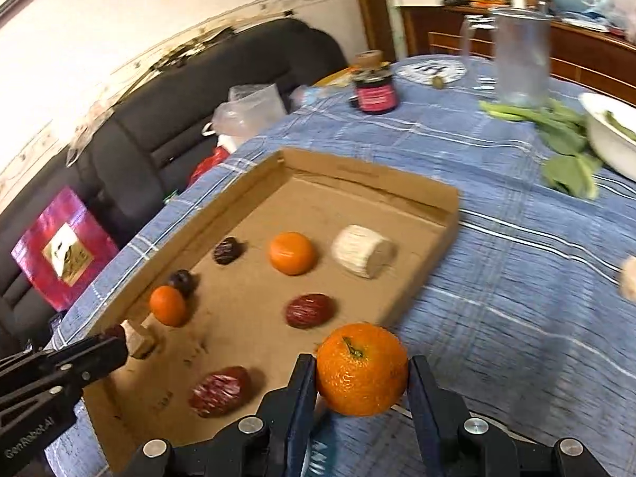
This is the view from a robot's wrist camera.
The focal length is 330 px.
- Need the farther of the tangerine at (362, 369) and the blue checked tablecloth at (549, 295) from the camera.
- the blue checked tablecloth
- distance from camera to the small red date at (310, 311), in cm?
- 20.7 centimetres
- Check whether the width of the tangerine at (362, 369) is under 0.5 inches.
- no
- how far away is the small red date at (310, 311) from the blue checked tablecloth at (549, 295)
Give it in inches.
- 6.5 inches
